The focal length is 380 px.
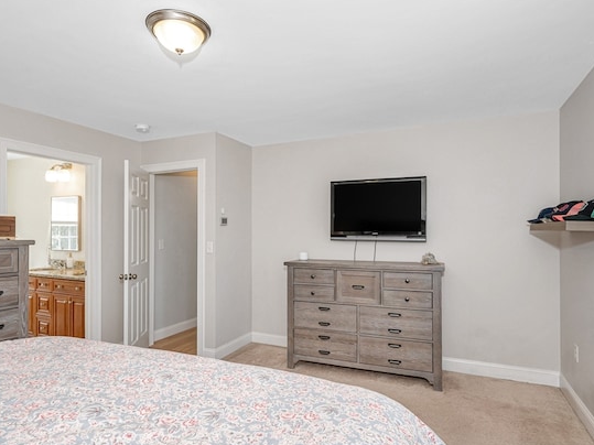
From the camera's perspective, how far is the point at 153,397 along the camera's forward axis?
131 centimetres

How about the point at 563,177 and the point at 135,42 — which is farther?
the point at 563,177

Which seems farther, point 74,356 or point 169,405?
point 74,356

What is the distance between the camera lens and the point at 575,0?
5.84ft

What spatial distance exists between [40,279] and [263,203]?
2.78 meters

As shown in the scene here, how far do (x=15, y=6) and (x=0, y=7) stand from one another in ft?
0.25

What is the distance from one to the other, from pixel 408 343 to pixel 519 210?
5.19 ft

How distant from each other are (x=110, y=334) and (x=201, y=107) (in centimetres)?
261

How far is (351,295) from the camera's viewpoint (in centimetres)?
360

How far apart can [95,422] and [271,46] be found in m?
1.99

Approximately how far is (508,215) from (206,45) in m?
2.98

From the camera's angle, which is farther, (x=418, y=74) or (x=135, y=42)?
(x=418, y=74)

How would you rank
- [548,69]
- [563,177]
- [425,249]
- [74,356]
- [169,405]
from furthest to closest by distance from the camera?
[425,249], [563,177], [548,69], [74,356], [169,405]

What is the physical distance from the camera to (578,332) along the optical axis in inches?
113

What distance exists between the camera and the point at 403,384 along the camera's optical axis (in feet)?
11.0

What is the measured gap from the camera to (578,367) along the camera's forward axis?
113 inches

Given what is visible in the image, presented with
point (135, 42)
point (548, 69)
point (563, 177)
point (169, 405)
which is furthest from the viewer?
point (563, 177)

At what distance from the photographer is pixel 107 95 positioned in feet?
9.51

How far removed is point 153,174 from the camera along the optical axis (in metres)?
4.47

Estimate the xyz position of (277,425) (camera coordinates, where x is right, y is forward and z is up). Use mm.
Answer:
(-61, 1131, -617)

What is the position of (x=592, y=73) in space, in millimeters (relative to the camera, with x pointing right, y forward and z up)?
(1958, 2546, 991)

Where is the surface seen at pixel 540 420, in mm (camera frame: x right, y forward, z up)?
(1763, 2741, -1434)

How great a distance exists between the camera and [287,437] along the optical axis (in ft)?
3.50
